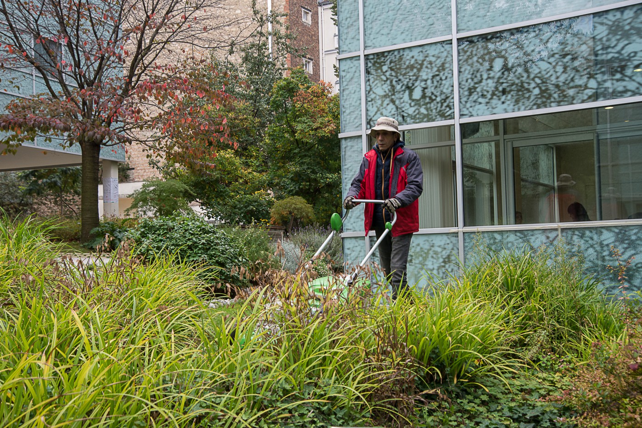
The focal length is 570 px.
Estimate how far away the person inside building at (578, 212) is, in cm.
639.5
